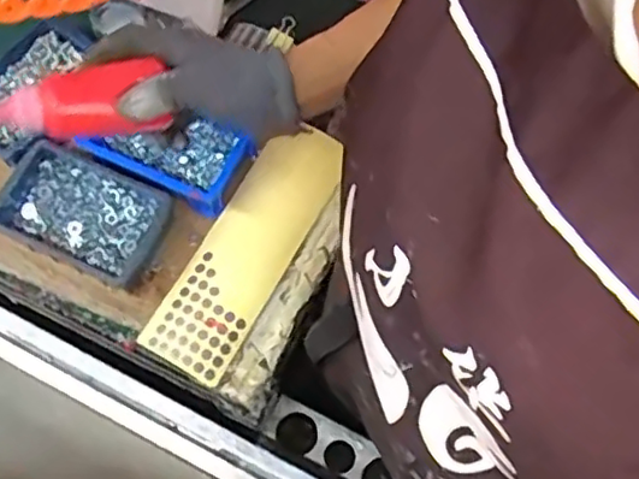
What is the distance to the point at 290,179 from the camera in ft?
2.28

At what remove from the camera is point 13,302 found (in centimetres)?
67.8

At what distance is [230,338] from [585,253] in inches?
18.47

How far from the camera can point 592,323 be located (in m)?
0.22

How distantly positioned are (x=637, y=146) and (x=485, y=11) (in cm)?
8.5

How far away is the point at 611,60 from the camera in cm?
19.9

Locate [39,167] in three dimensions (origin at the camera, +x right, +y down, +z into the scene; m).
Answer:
(-0.259, -0.066, 0.664)

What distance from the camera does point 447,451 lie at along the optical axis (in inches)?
13.74

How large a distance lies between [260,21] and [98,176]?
0.801 ft

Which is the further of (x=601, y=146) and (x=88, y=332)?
(x=88, y=332)

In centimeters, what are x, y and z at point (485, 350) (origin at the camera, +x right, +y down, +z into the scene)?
(5.6, 3.7, 24.8)

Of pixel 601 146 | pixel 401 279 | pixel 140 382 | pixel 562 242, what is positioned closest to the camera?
pixel 601 146

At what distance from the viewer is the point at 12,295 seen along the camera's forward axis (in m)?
0.67

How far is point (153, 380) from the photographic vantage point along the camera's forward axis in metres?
0.65

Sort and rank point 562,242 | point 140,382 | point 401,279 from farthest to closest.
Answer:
point 140,382 → point 401,279 → point 562,242

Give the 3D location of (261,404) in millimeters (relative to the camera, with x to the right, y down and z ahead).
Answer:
(-50, 144, 633)

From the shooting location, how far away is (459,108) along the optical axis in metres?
0.26

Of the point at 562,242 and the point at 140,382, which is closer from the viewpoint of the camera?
the point at 562,242

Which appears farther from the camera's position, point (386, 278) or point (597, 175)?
point (386, 278)

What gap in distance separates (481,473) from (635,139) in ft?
0.69

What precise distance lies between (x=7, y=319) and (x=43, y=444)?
0.12 metres

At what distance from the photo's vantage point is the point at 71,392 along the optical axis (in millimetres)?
660

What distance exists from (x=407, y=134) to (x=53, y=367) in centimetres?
49.8
